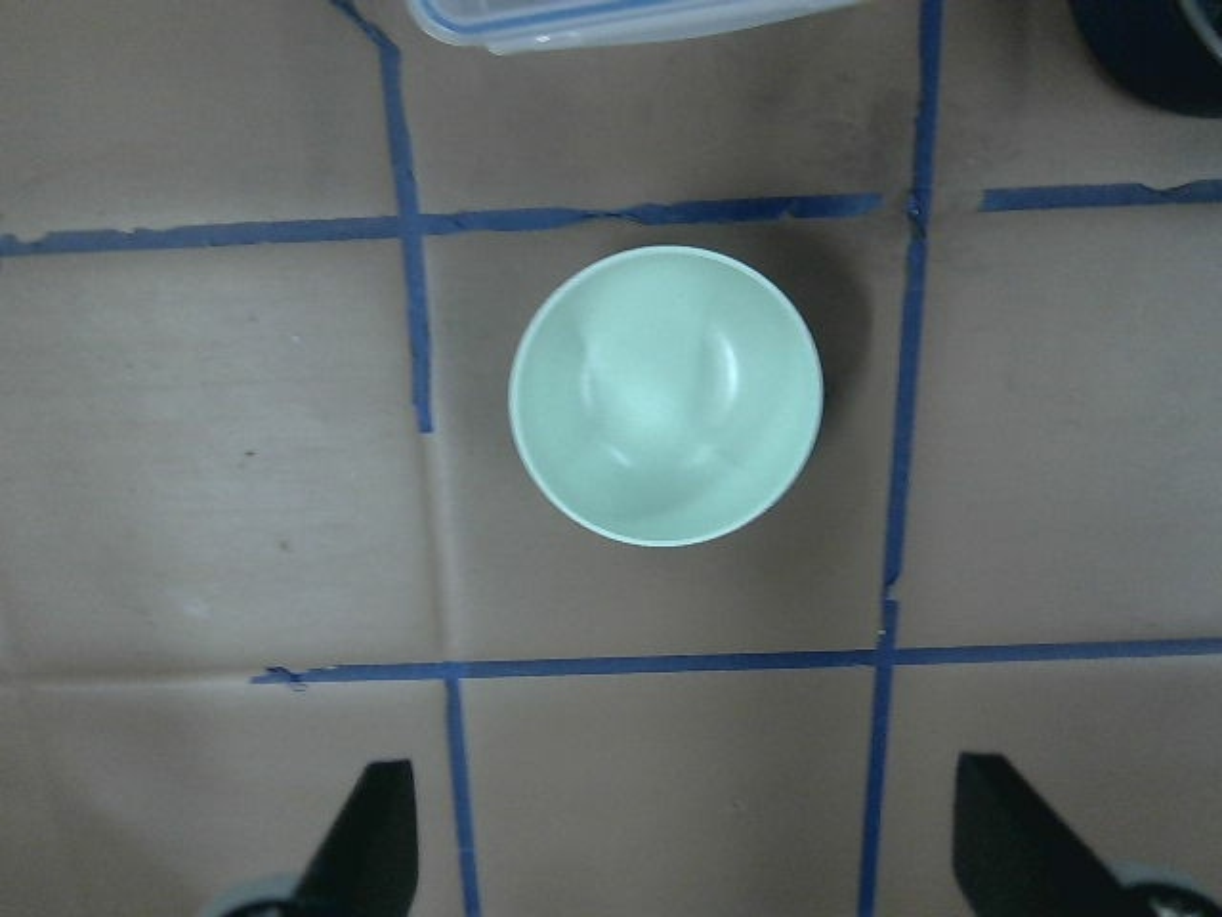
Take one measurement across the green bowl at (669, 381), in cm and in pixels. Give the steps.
Actual size ≈ 13.5 cm
Opposite edges: (510, 396), (821, 396)
Size in pixels = 821 − 510 = 311 px
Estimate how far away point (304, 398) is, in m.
0.439
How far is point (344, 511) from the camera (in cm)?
45.8
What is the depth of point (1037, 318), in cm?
42.2
